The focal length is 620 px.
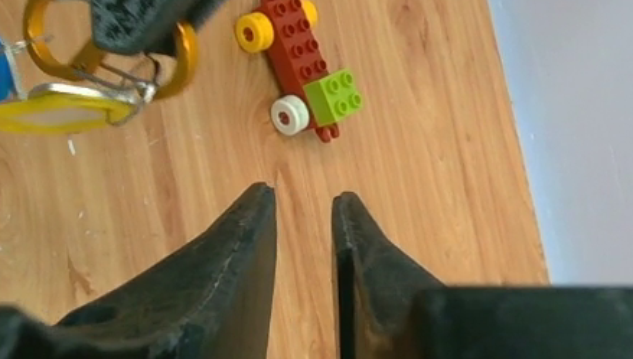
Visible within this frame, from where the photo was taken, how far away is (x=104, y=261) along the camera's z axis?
357mm

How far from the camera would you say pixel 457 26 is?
25.03 inches

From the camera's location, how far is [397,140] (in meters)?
0.544

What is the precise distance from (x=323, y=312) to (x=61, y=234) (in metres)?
0.199

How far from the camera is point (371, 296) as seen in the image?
0.083m

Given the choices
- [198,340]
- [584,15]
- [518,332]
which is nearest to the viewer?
[518,332]

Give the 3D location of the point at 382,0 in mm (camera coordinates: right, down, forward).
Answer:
(62, -165, 559)

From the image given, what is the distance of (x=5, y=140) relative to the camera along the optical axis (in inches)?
12.92

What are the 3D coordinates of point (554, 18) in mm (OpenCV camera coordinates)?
(259, -175, 653)

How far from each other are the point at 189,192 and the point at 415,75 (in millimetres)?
269

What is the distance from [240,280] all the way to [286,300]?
34.2cm

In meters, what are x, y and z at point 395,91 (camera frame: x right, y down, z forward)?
(0.072, -0.080, 0.552)

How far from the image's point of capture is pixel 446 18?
24.55 inches

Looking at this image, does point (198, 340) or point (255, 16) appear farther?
point (255, 16)

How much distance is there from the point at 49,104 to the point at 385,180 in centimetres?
40.8

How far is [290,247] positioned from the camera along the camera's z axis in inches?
17.68

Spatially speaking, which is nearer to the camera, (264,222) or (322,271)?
(264,222)

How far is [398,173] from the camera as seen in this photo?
541 mm

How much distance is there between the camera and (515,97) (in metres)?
0.696

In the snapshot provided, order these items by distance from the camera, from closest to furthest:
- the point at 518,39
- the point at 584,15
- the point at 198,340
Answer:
the point at 198,340, the point at 584,15, the point at 518,39

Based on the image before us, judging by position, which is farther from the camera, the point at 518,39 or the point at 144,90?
the point at 518,39

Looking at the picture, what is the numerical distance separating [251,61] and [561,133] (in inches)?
15.27

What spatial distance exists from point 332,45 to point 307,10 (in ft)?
0.191
